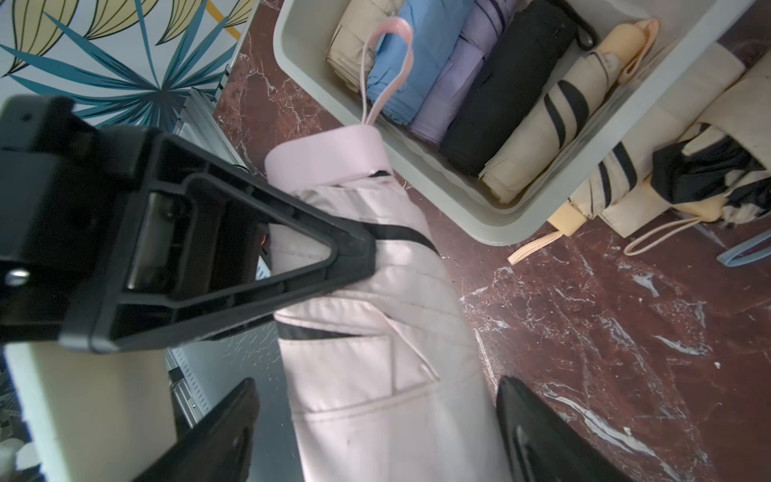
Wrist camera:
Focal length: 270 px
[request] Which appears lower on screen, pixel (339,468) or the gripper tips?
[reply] pixel (339,468)
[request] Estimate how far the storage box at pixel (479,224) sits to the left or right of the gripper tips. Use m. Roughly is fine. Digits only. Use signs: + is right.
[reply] +0.07
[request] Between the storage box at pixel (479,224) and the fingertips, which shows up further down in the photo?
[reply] the fingertips
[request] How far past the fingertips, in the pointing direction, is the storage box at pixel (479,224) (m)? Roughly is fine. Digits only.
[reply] 0.12
